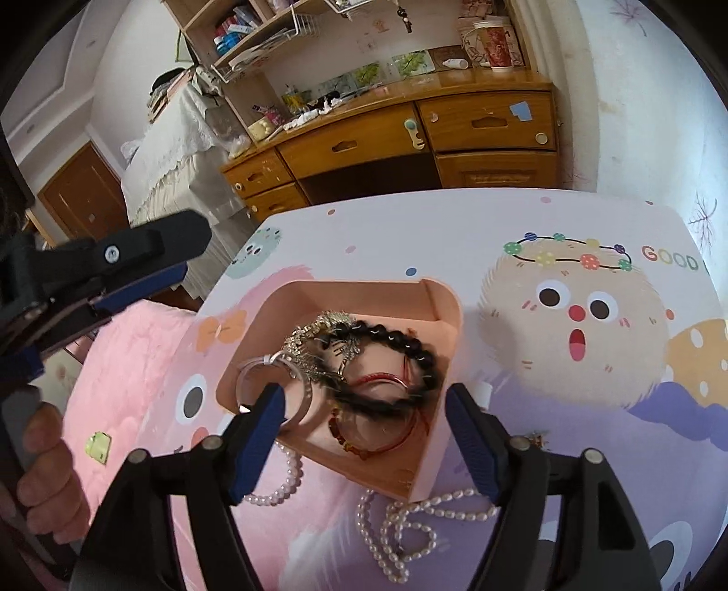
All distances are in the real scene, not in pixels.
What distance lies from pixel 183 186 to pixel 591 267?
140.5 centimetres

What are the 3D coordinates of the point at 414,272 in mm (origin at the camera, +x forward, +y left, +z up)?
(256, -46, 37)

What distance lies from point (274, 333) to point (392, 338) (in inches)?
4.41

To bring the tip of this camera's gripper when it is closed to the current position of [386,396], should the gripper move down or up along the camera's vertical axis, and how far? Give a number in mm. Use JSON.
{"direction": "down", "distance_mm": 23}

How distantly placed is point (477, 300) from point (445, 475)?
13.5 cm

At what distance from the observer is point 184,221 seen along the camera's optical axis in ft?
0.266

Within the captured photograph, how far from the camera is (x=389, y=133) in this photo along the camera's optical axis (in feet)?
2.068

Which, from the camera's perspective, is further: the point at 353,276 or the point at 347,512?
the point at 353,276

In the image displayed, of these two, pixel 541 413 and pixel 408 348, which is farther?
pixel 408 348

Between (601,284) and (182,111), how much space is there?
1.477 m

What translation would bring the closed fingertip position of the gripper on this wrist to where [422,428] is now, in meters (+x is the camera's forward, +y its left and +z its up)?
(0.039, -0.036, -0.038)

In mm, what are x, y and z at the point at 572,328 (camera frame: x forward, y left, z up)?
(162, -152, -11)

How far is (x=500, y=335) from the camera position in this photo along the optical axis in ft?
0.610

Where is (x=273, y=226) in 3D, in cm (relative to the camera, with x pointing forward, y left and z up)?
(45.2, 16.0, 15.1)

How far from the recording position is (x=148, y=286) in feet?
0.401

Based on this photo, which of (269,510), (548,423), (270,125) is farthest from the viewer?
(270,125)

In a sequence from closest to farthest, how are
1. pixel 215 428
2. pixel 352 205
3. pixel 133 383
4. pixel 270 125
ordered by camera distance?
pixel 215 428, pixel 352 205, pixel 133 383, pixel 270 125

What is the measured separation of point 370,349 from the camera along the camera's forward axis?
221 mm

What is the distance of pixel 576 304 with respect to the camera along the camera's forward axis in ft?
0.557

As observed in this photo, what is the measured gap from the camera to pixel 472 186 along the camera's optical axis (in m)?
0.675

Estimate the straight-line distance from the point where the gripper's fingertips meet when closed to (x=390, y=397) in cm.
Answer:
6.7

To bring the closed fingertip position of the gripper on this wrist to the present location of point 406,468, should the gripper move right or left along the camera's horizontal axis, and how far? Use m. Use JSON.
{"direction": "right", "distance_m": 0.025}

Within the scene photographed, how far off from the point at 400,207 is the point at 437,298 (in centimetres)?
19.1

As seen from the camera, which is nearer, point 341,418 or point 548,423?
point 548,423

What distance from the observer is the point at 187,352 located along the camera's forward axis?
33.9cm

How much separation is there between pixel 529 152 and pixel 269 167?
839mm

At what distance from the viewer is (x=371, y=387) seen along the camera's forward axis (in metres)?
0.200
